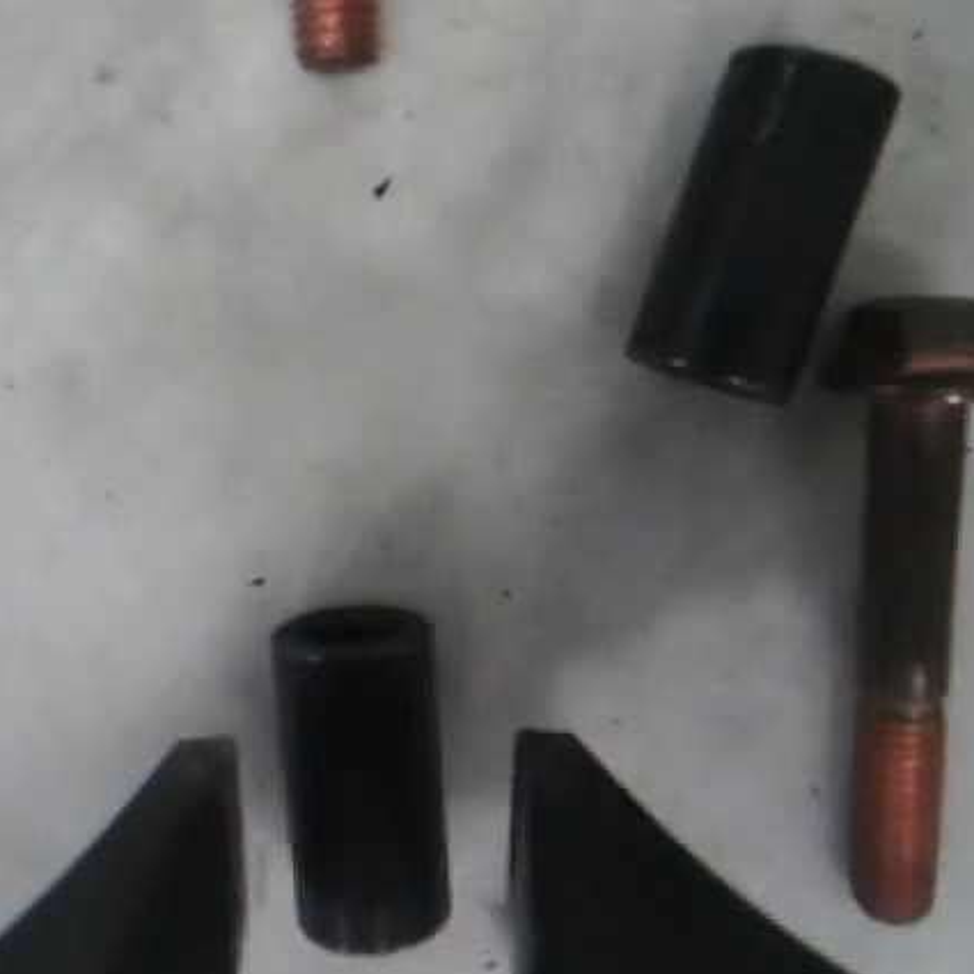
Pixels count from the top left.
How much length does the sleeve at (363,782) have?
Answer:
It's 1.5 inches long.
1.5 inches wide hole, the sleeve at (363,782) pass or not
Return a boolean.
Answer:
True
